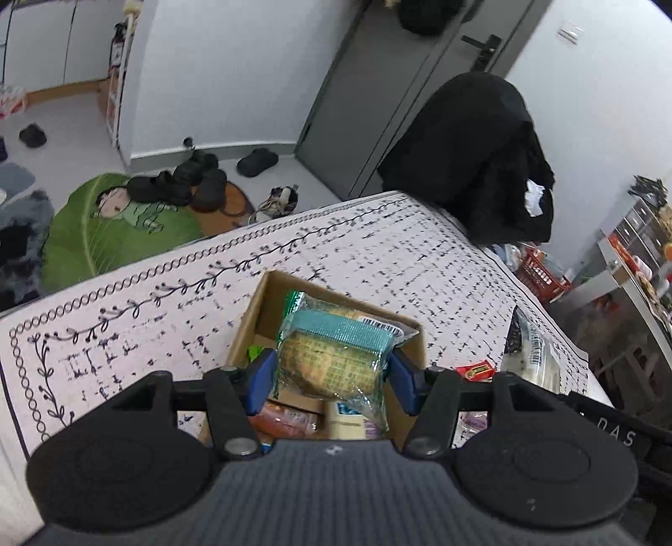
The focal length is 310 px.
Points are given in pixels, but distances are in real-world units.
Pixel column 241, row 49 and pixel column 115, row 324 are 121.5 centimetres apart.
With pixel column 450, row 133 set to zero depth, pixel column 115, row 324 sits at -34.4 centimetres.
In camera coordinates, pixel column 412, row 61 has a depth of 105.6 centimetres.
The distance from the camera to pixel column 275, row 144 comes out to 151.6 centimetres.
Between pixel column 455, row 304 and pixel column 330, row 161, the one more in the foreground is pixel column 455, row 304.
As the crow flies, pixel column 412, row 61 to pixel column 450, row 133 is 75.7 centimetres.
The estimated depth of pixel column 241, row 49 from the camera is 96.8 centimetres.
